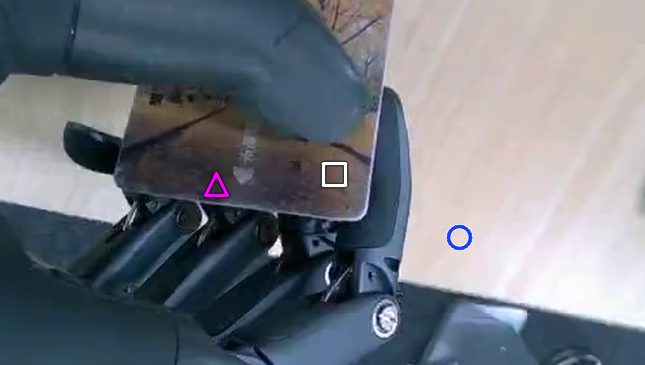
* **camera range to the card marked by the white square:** 118 millimeters
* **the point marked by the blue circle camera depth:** 277 millimeters
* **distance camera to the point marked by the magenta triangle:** 119 millimeters
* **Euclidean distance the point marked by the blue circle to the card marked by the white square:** 175 millimeters
